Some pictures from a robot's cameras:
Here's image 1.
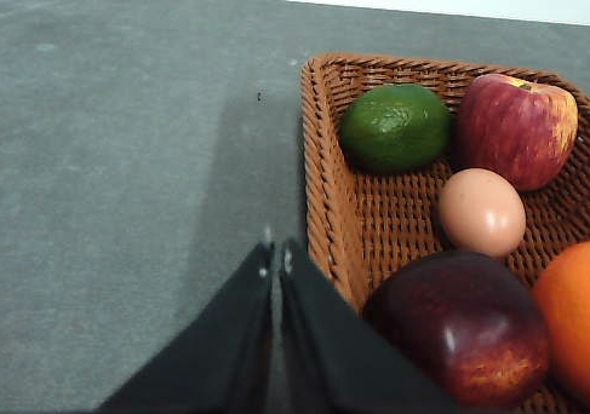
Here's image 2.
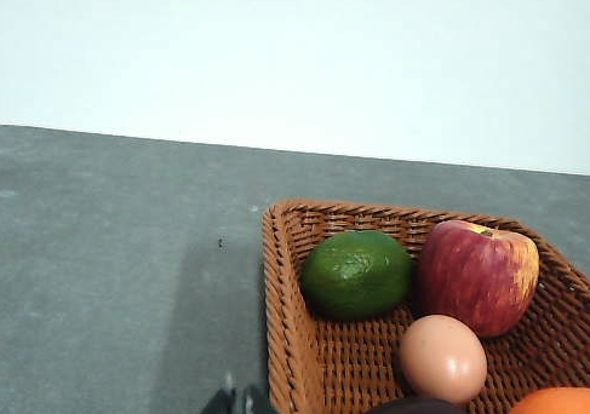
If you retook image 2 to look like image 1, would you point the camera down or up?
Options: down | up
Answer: down
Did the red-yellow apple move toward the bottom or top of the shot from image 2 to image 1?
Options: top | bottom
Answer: top
